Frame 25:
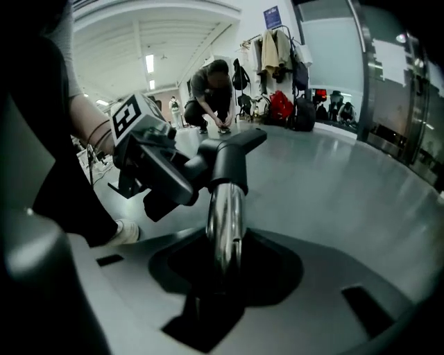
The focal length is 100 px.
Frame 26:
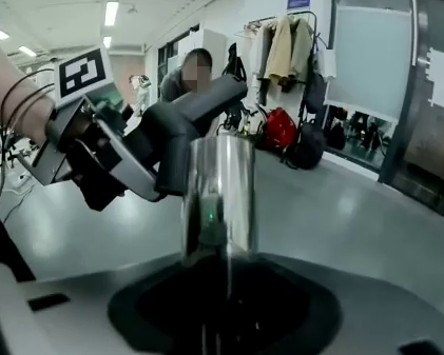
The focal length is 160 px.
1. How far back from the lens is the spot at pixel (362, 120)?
About 141cm
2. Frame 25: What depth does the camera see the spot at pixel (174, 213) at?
About 30cm
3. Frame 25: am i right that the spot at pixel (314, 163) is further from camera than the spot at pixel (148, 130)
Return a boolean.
True
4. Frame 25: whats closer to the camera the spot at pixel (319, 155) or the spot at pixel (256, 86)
The spot at pixel (319, 155)
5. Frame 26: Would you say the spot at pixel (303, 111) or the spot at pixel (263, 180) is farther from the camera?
The spot at pixel (303, 111)
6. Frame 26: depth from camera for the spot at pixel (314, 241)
About 66cm
